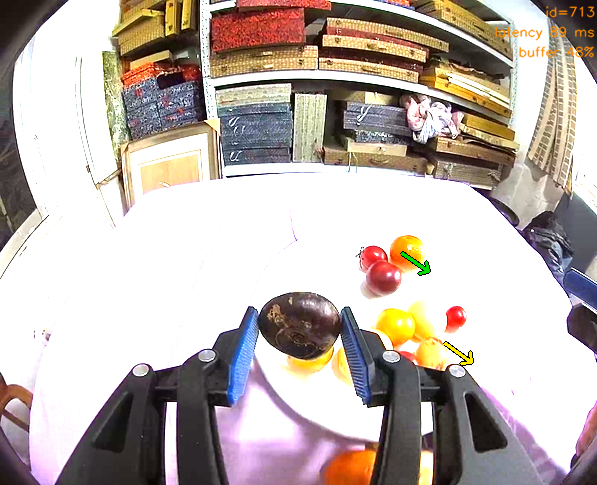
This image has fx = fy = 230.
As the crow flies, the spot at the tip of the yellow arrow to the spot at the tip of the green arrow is 5.3 in.
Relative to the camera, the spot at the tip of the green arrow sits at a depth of 10.4 in.
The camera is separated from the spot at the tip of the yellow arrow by 6.2 in.
